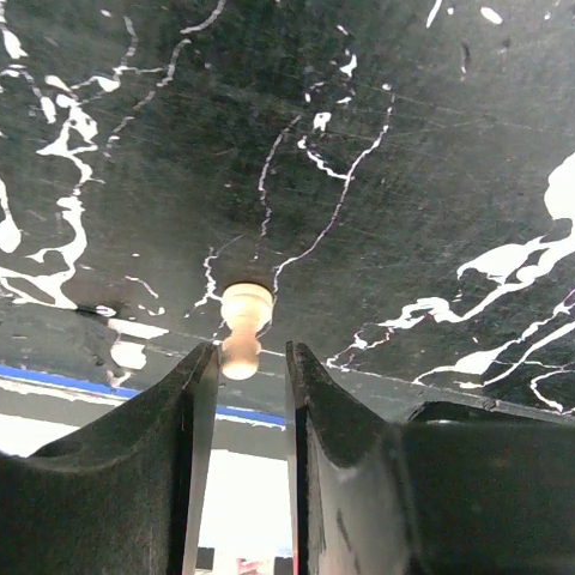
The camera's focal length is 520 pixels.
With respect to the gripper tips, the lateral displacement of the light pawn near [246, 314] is 1 mm left.
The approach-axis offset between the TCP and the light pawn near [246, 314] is 15 mm.
